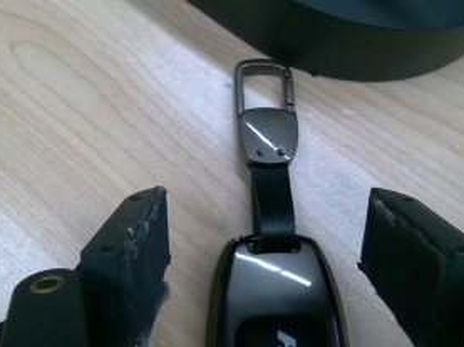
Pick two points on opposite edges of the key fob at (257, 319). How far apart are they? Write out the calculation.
Physical size: about 3.7 cm
Edge pixels: (210, 319), (342, 319)
Size in the image = 342 - 210 = 132 px
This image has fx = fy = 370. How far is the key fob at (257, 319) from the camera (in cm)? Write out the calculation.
Distance = focal length * physical size / size in the image = 370 * 3.7 / 132 = 10.4 cm
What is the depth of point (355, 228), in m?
0.126
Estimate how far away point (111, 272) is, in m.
0.066
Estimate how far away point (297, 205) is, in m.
0.126
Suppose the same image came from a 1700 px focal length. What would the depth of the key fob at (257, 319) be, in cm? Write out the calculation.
Distance = focal length * physical size / size in the image = 1700 * 3.7 / 132 = 47.7 cm
